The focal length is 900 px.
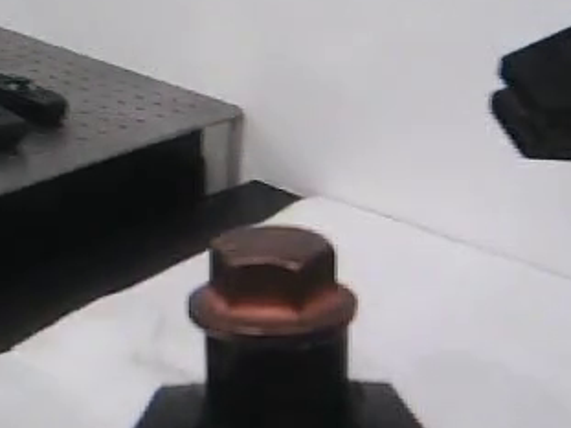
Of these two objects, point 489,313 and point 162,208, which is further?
point 162,208

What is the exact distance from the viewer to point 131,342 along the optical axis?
56.6 cm

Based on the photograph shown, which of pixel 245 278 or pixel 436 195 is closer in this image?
pixel 245 278

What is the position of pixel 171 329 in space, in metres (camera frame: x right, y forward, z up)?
(-0.073, 0.582, -0.074)

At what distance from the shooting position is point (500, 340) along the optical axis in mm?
601

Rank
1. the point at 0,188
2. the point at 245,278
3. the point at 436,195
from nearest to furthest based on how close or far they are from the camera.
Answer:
the point at 245,278
the point at 0,188
the point at 436,195

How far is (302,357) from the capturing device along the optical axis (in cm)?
10.2

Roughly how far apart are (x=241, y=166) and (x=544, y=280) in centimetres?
28.9

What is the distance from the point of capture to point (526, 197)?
0.674 metres

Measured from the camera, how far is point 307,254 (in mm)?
104

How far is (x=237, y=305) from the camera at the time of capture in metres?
0.104

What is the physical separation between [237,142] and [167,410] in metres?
0.717

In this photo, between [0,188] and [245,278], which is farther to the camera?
[0,188]

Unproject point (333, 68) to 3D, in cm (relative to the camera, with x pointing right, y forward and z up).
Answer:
(3.9, 73.6, 11.8)

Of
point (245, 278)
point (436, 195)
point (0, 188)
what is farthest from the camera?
point (436, 195)

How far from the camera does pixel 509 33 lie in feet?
2.107

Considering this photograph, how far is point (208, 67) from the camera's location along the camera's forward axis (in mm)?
813

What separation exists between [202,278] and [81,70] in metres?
0.311

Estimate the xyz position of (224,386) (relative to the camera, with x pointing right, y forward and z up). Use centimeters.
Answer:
(-0.7, 10.4, -2.0)

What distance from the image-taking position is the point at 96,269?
64.3 centimetres

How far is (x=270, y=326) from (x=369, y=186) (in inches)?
25.79

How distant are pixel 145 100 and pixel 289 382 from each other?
72.2 cm

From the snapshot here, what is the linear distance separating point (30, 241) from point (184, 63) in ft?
0.861
